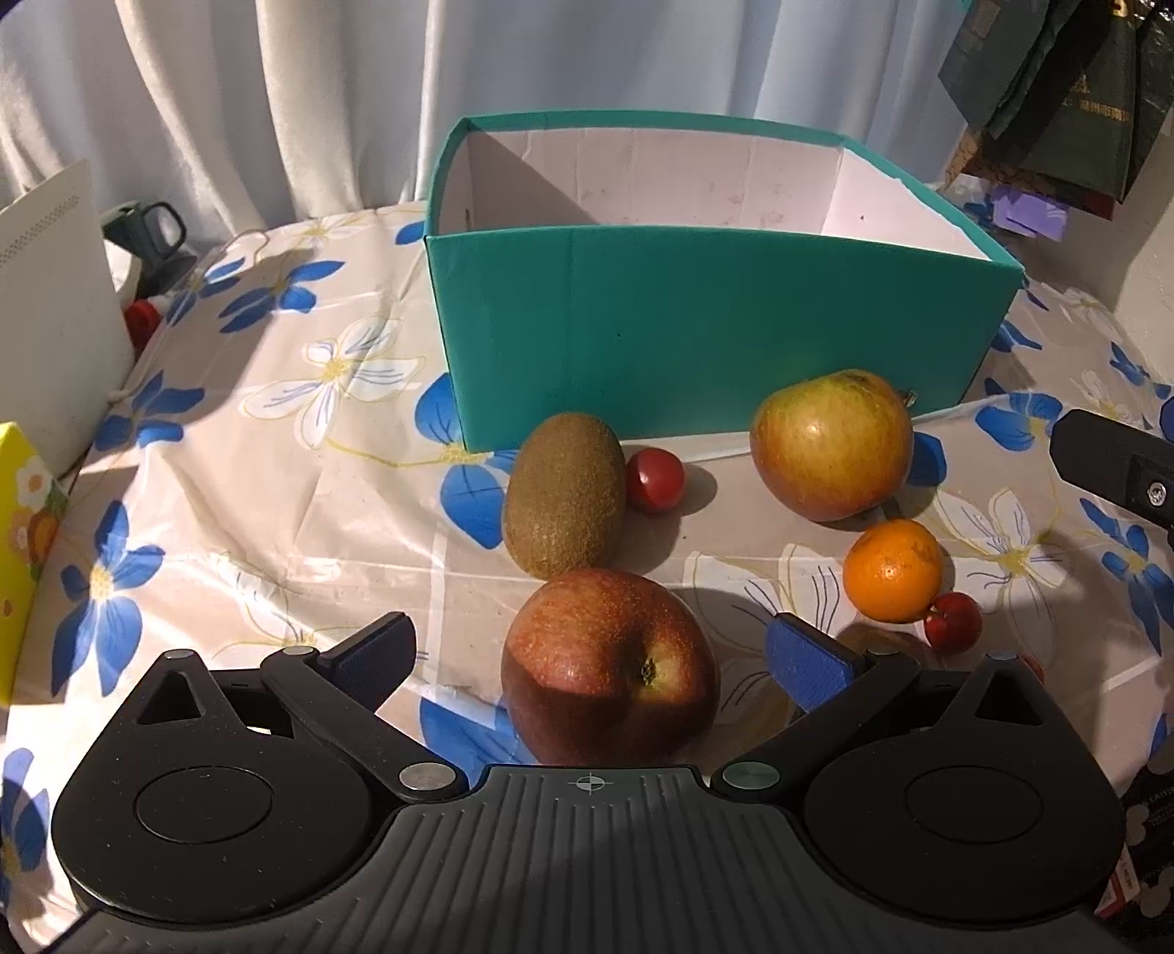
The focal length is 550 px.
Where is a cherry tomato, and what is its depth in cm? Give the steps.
Pixel: (656, 478)
Edge pixels: (657, 448), (657, 514)
Size in the image = 514 - 448 = 66 px
True size: about 2.7 cm
Depth = focal length * true size / size in the image = 550 * 2.7 / 66 = 22.5 cm
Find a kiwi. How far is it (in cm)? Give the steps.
Pixel: (563, 494)
Edge pixels: (508, 485), (624, 510)
Size in the image = sqrt((624 - 508)^2 + (510 - 485)^2) = 119 px
True size: about 4.4 cm
Depth = focal length * true size / size in the image = 550 * 4.4 / 119 = 20.3 cm
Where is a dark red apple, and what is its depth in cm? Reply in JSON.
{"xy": [608, 666], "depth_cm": 13.6}
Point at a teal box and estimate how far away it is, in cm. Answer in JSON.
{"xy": [704, 323], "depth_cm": 20.7}
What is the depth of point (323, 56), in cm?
30.9
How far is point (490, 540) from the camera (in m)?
0.222
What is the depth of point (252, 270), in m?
0.385
